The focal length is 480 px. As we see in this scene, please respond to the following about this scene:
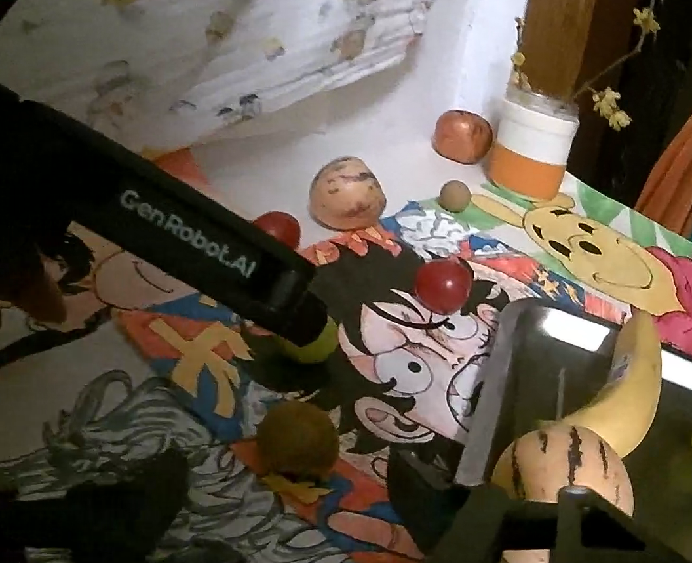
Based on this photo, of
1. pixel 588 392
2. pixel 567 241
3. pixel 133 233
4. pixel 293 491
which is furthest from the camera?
pixel 567 241

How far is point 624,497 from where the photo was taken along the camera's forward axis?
5.16 inches

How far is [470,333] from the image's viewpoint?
272mm

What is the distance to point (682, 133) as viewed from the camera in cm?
70.0

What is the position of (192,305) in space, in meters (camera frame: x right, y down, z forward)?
(-0.078, 0.012, 0.243)

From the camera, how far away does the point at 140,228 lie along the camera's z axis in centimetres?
11.3

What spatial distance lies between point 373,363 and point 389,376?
0.036 ft

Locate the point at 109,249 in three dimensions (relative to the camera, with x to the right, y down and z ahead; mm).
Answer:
(-145, -23, 279)

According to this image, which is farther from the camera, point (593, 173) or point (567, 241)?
point (593, 173)

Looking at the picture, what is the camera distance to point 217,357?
215 millimetres

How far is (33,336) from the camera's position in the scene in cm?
20.2

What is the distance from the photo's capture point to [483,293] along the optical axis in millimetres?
314

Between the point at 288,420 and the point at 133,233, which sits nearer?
the point at 133,233

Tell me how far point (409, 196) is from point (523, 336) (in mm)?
194

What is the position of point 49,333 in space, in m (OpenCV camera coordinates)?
(-0.144, 0.022, 0.207)

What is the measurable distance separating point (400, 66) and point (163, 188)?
44.8 cm

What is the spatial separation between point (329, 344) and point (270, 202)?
0.17 metres

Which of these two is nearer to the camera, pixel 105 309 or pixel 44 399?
pixel 44 399

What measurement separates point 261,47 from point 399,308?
222mm

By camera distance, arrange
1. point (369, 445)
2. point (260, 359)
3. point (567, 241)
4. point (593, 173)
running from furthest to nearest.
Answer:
point (593, 173) → point (567, 241) → point (260, 359) → point (369, 445)

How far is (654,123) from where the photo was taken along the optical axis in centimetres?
67.3

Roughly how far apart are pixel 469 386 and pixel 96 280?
209 millimetres

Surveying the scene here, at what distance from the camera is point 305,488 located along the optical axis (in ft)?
0.55
